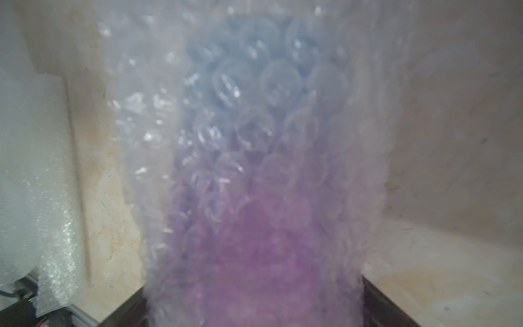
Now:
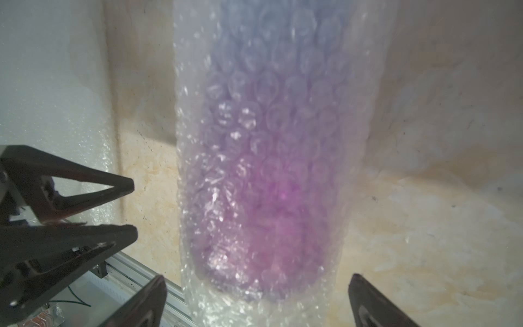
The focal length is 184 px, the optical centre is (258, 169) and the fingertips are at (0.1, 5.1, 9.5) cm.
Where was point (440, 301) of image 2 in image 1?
out of view
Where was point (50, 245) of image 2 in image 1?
out of view
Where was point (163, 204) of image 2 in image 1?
[129, 275]
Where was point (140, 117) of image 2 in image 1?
[103, 189]
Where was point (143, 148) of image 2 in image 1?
[107, 219]
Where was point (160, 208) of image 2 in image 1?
[126, 279]
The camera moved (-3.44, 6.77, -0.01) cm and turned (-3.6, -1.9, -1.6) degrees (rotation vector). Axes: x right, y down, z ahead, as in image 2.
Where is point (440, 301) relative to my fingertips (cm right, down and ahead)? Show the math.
Match in image 1: out of view, so can't triangulate
Depth by eye ≈ 15.0 cm
Right of the camera ≈ 14.9 cm
Down from the camera ≈ 10.0 cm
From the fingertips = (right, down, depth) - fingertips = (14.9, 10.0, 15.0) - (0.1, 5.1, 9.5) = (14.8, 4.9, 5.5) cm
Between the fingers? no
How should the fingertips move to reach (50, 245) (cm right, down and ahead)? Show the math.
Match in image 1: out of view, so can't triangulate
Depth by eye ≈ 10.4 cm
Right of the camera ≈ -11.8 cm
Down from the camera ≈ 4.0 cm
From the fingertips = (right, down, depth) - fingertips = (-11.8, 4.0, 10.4) - (0.1, 5.1, 9.5) = (-11.9, -1.1, 0.9) cm
Between the fingers? no
